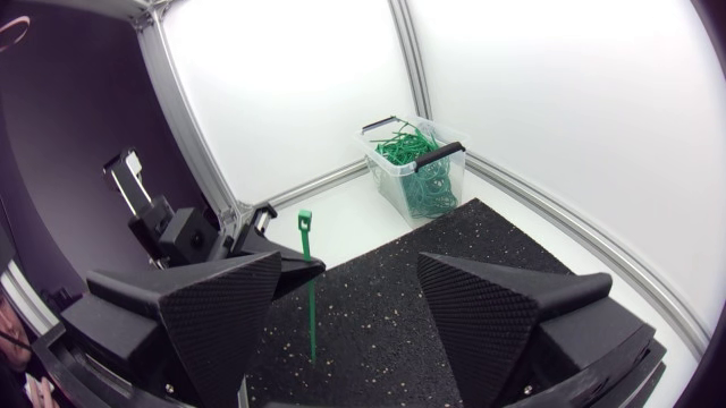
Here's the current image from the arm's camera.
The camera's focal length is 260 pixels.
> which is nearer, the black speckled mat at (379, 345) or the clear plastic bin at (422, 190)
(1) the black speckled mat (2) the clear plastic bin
1
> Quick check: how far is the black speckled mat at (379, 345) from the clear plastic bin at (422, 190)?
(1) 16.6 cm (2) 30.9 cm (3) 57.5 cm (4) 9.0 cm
2
